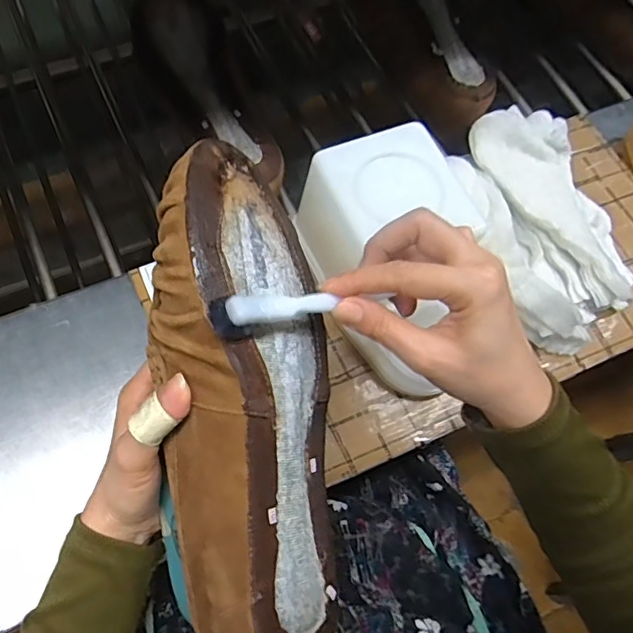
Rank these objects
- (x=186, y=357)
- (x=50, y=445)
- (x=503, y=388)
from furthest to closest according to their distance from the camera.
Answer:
(x=50, y=445) → (x=503, y=388) → (x=186, y=357)

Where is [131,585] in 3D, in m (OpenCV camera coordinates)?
(-0.113, 0.164, 0.303)

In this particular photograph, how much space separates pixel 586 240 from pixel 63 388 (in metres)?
0.462

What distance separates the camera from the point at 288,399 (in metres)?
0.286

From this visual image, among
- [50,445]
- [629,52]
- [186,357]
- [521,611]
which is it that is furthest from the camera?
[629,52]

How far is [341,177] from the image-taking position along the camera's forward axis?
40.3cm

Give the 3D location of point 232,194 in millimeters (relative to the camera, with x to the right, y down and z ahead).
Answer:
(-49, -67, 295)

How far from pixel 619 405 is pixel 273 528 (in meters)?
1.384

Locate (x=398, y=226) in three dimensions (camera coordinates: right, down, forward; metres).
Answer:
(0.041, -0.047, 0.298)

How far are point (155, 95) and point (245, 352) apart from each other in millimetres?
385

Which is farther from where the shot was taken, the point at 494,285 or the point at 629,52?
the point at 629,52

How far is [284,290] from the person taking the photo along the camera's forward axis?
0.996ft

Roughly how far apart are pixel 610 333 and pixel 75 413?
0.467 metres

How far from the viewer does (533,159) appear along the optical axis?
1.685 ft

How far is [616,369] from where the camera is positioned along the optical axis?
1385 mm

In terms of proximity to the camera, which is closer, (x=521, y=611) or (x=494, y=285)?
(x=494, y=285)

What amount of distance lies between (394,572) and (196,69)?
513 mm

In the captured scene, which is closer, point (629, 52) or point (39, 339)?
point (39, 339)

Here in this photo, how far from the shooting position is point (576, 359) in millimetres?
500

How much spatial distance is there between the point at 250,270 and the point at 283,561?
15.1cm

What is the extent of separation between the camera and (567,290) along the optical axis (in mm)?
498

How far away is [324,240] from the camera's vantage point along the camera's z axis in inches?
17.85

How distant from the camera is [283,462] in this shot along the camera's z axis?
27.9cm
